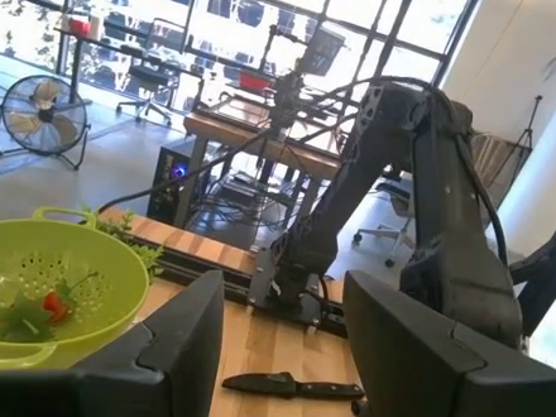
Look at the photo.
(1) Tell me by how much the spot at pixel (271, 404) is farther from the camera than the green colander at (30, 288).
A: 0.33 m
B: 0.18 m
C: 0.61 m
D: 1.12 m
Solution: B
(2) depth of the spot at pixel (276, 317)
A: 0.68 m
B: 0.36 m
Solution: A
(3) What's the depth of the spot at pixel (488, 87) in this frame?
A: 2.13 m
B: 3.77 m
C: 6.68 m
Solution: B
